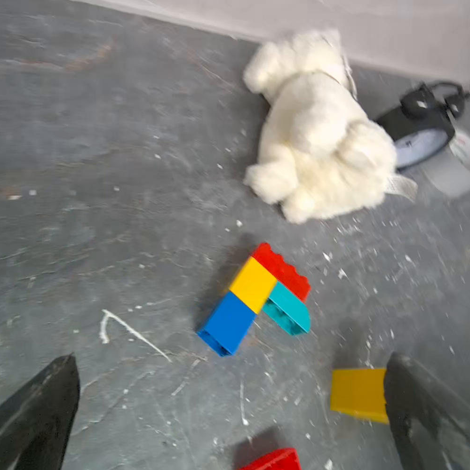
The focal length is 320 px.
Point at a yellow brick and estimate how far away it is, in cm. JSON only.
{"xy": [252, 286], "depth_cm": 29.0}
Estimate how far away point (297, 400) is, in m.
0.29
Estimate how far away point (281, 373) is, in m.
0.30
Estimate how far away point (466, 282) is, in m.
0.43
